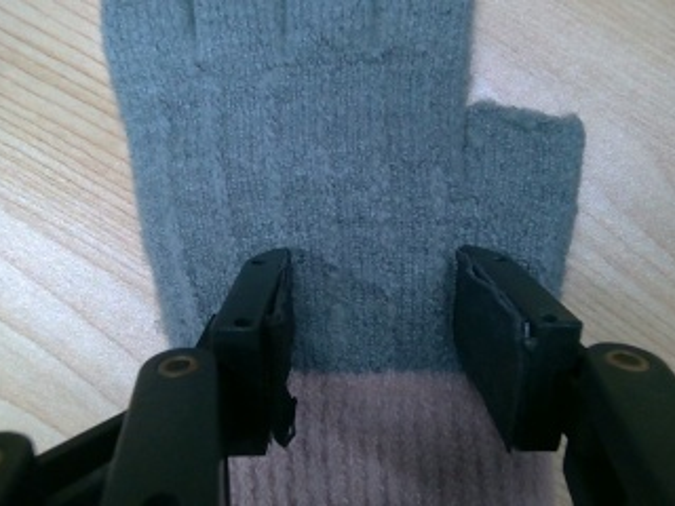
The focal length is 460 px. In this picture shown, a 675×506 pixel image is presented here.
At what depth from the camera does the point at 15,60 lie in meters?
0.117

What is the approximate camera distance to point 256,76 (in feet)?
0.315

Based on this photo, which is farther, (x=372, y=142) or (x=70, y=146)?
(x=70, y=146)

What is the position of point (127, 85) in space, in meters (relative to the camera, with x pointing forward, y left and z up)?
(0.106, 0.049, 0.039)

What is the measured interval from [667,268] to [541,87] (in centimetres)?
5.5

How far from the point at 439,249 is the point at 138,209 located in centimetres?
7.5

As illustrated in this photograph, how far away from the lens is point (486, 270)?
0.083 m

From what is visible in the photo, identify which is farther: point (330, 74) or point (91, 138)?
point (91, 138)

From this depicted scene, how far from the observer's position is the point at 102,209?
116mm

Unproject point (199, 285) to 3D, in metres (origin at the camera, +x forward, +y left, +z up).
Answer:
(0.097, 0.029, -0.007)

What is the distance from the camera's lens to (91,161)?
0.116 m

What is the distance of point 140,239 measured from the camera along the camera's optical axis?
0.116 meters

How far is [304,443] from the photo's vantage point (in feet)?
0.312

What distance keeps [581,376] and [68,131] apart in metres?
0.126

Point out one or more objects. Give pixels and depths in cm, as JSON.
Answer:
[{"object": "pink cuff", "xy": [376, 443], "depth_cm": 9.6}]

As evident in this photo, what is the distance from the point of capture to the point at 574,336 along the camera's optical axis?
0.067 meters

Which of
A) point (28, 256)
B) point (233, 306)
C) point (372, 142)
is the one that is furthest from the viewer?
point (28, 256)

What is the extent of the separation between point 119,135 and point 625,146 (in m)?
0.128
